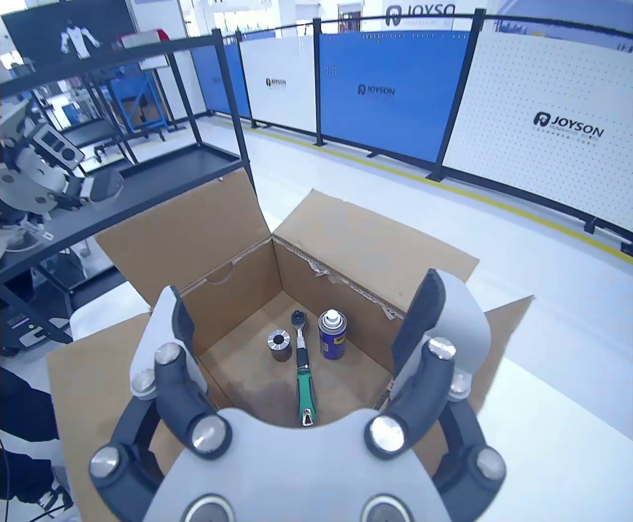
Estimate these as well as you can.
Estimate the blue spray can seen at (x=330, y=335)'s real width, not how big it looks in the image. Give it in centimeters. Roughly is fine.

4 cm

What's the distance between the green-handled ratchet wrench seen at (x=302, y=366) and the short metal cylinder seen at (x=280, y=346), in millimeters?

50 mm

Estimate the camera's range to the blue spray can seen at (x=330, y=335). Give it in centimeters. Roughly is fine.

35 cm

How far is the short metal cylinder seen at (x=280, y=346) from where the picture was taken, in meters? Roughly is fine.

0.39 m

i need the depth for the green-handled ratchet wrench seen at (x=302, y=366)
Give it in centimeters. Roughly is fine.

39 cm

